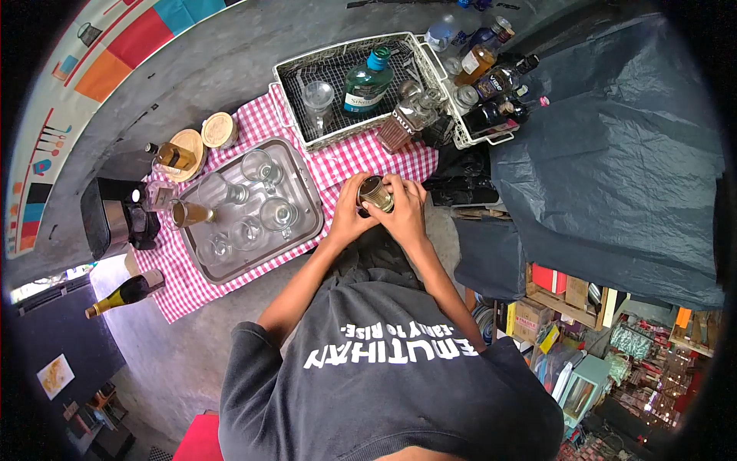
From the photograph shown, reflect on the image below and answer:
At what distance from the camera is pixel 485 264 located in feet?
3.649

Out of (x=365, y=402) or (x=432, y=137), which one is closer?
(x=365, y=402)

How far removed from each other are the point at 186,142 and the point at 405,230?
64.2 centimetres

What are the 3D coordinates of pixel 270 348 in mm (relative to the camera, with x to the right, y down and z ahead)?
(-143, 169, 290)

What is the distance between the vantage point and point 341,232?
448 mm

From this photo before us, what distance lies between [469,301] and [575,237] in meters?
1.066

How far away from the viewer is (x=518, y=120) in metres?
0.492

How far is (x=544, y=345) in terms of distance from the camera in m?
0.807

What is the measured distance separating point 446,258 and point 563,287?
2.696ft

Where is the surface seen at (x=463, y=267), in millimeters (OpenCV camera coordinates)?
(572, 218, 1349)

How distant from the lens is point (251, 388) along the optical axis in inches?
7.50

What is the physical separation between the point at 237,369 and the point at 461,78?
0.870 meters

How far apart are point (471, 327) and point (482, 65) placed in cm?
66.9

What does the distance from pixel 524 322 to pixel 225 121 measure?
144.7 cm

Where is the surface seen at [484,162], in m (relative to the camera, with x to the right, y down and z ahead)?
(0.466, -0.279, 0.853)

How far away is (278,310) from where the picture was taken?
38.0cm

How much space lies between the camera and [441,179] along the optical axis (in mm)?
1104

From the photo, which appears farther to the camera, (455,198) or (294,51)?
(455,198)

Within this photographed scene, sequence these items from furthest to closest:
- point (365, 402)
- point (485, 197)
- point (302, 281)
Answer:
1. point (485, 197)
2. point (302, 281)
3. point (365, 402)

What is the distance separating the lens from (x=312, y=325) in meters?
0.322

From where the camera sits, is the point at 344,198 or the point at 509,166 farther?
the point at 509,166

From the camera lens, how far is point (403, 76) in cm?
58.9

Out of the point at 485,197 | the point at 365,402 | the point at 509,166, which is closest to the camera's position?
the point at 365,402
